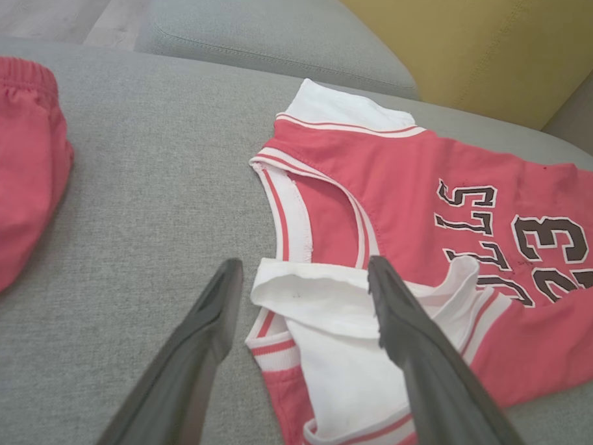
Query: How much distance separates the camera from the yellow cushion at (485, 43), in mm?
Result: about 550 millimetres
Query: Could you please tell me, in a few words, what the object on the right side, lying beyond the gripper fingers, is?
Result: A sleeveless sports jersey
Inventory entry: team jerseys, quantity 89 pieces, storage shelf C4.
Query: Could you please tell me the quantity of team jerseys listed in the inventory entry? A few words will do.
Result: 89 pieces
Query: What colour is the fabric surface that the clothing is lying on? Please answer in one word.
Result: Grey
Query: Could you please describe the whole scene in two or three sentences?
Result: A red sleeveless sports jersey with white trim and dark-and-white lettering lies crumpled on a grey fabric surface that looks like a sofa. Another piece of red fabric with a gathered edge is at the left, and a yellow cushion-like object is at the upper right. Two dark gripper fingers reach in from the bottom, near the white part of the jersey.
